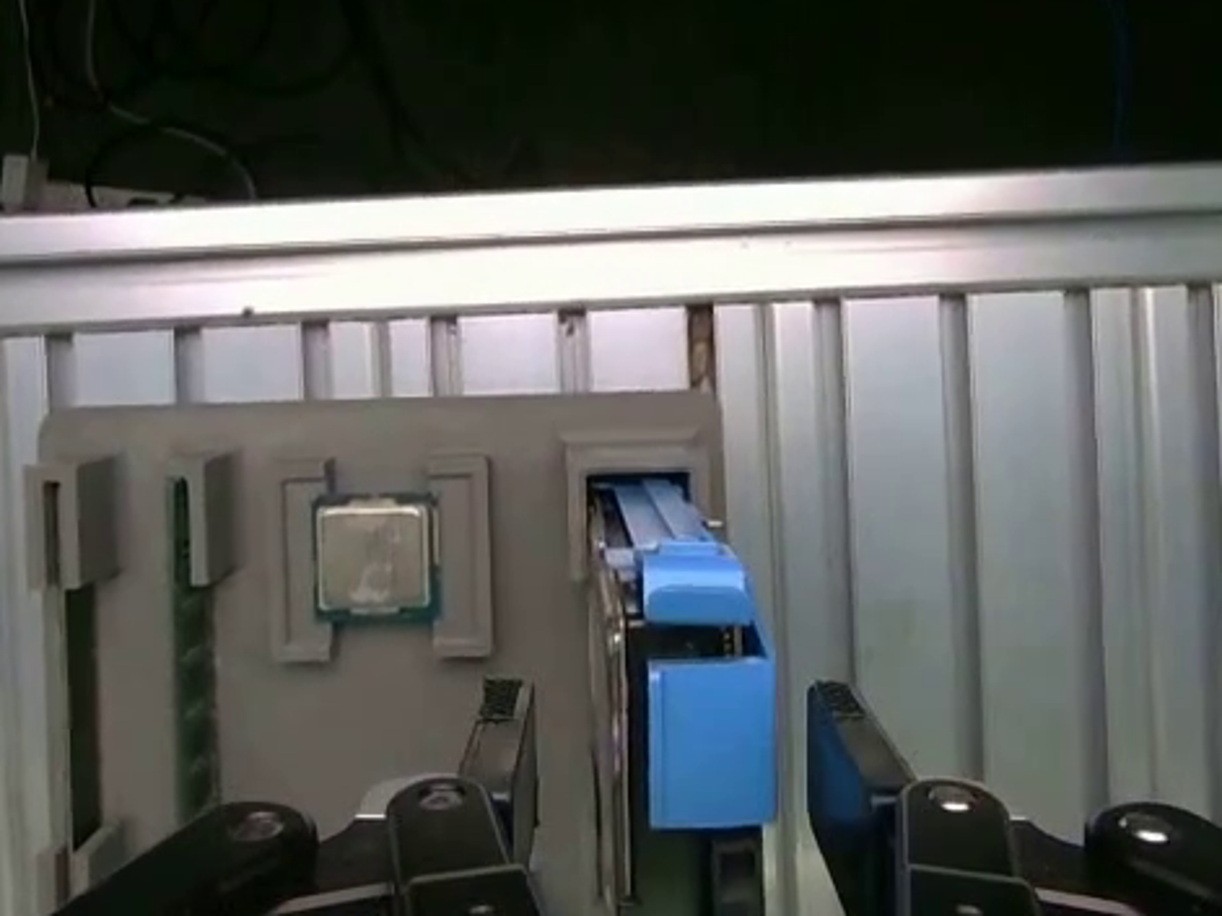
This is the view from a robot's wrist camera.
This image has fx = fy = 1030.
1. Of the disk and the processor chip seen at (374, 556), is the disk the one that isn't nearer the camera? Return JSON.
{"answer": "no"}
2. If a detector's box slid from the processor chip seen at (374, 556) onto the disk by mistake, did it slide left or right? Return JSON.
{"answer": "right"}
3. After a top-bottom mirror of this image, would the processor chip seen at (374, 556) sit in the left or right half? Return JSON.
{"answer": "left"}
4. Suppose both were swapped for identical balls at the same spots. Which ball would appear tinier, the disk or the processor chip seen at (374, 556)? Return JSON.
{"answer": "the processor chip"}
